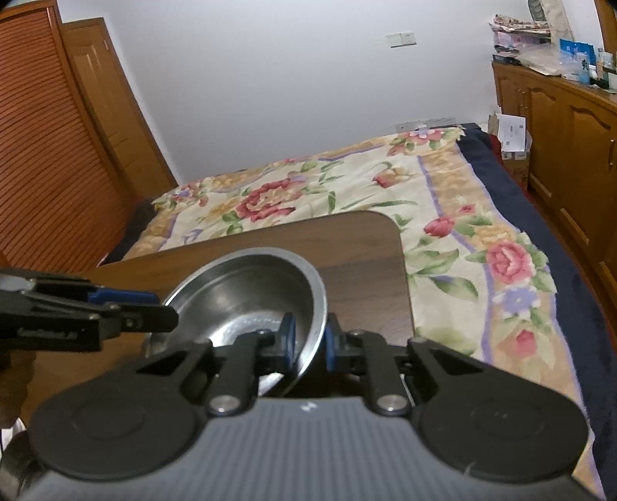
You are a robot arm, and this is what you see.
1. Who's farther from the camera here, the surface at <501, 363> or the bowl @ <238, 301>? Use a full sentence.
Of the pair the surface at <501, 363> and the bowl @ <238, 301>, the one farther out is the surface at <501, 363>.
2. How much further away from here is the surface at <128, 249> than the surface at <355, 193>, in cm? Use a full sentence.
Seen from the camera, the surface at <128, 249> lies further off than the surface at <355, 193> by about 13.8 cm.
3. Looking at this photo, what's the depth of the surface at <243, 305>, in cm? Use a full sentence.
From where the picture was taken, the surface at <243, 305> is about 18.7 cm away.
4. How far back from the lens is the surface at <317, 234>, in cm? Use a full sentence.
From the lens, the surface at <317, 234> is about 27.3 cm away.
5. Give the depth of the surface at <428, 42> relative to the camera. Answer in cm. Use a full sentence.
Relative to the camera, the surface at <428, 42> sits at a depth of 131.8 cm.
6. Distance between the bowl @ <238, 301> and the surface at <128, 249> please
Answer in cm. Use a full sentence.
The bowl @ <238, 301> and the surface at <128, 249> are 108.6 cm apart.
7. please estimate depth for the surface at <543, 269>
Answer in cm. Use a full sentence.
The depth of the surface at <543, 269> is 44.0 cm.
